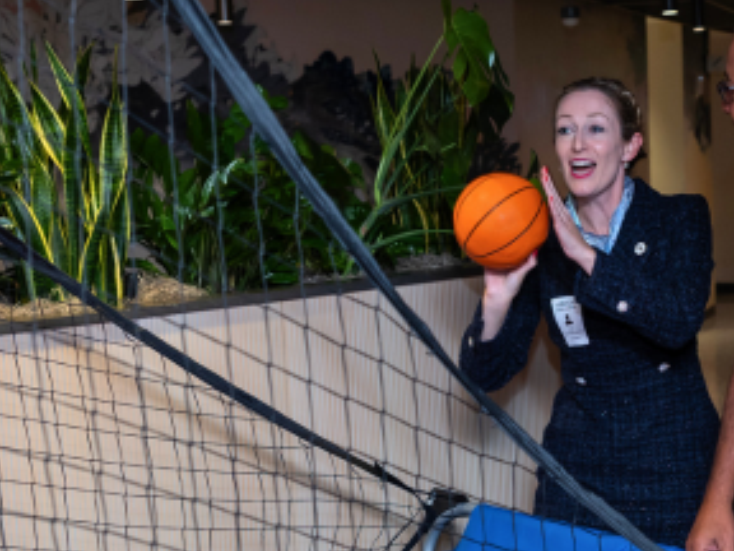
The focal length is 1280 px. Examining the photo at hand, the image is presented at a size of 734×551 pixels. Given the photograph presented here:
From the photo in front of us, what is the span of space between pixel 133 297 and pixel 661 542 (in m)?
1.04

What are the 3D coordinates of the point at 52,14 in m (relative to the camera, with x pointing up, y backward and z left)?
(0.83, -4.13, 1.01)

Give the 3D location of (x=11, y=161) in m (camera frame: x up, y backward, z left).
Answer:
(0.21, -2.39, 0.66)

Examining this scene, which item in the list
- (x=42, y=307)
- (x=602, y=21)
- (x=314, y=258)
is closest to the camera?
(x=42, y=307)

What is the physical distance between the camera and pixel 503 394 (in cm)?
277

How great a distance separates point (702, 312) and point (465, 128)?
1016 millimetres

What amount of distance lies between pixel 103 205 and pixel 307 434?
57cm

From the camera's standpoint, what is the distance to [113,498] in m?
2.20

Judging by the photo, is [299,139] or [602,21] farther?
[602,21]

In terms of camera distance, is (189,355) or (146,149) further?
(146,149)

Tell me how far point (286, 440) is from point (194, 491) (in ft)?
0.70

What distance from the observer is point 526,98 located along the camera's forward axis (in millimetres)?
4657

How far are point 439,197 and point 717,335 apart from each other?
1982mm

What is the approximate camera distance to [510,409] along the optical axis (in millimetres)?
2793

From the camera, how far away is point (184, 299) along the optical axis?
93.7 inches

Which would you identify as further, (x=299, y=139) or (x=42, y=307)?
(x=299, y=139)

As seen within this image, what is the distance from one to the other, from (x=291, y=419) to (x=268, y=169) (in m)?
0.61

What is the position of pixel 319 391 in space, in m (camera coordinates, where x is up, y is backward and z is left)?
(-0.23, -2.47, 0.09)

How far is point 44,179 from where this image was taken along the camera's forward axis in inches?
91.8

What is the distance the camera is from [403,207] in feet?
9.59

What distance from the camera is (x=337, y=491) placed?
8.21ft

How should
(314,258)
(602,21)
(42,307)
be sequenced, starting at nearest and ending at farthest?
(42,307) < (314,258) < (602,21)

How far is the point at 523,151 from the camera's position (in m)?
4.47
